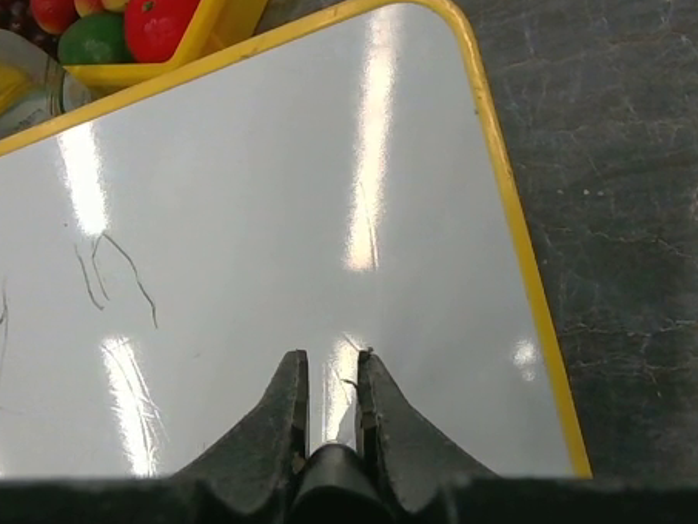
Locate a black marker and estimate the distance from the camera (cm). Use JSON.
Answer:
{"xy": [339, 523], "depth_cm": 8.2}

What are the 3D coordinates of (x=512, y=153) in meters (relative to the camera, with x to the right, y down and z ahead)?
(0.095, -0.063, 0.355)

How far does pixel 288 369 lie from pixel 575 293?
21.4 cm

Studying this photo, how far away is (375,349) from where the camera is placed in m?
0.216

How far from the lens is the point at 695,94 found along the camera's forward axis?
0.322 meters

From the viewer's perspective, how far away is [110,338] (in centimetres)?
23.9

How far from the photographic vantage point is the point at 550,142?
0.347 metres

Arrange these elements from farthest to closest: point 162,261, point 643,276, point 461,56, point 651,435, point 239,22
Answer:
point 239,22, point 643,276, point 651,435, point 162,261, point 461,56

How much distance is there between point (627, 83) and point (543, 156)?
61 millimetres

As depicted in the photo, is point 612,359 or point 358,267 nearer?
point 358,267

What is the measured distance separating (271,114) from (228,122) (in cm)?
1.7

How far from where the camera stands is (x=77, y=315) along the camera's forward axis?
241 millimetres

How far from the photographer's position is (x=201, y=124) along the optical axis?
222mm

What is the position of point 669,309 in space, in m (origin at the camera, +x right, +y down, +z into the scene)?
(0.151, 0.022, 0.282)

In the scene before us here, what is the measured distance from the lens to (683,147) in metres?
0.312

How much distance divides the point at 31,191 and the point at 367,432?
0.658 ft

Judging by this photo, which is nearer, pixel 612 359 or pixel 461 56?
pixel 461 56

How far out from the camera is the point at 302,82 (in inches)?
8.38
